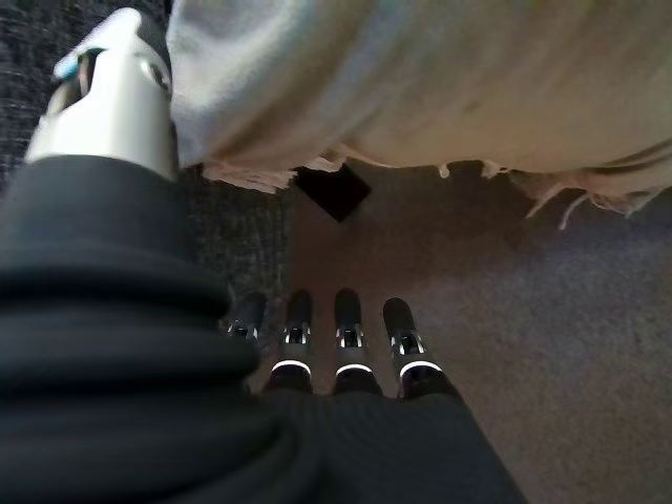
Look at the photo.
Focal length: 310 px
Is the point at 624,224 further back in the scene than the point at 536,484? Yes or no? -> no
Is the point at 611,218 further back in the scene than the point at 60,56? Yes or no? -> yes
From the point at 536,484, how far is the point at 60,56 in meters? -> 0.560 metres
